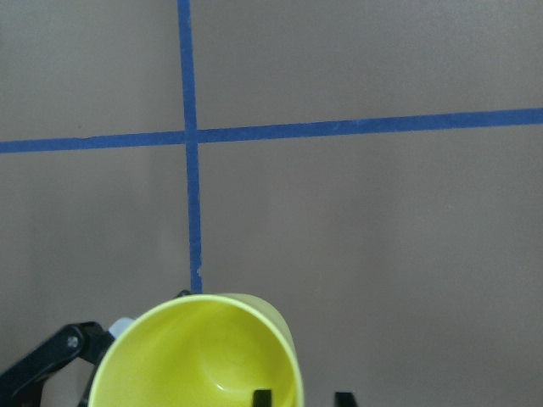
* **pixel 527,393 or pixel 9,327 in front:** Pixel 527,393.
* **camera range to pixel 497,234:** 25.5 cm.
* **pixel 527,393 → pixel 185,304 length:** 23.8 cm.
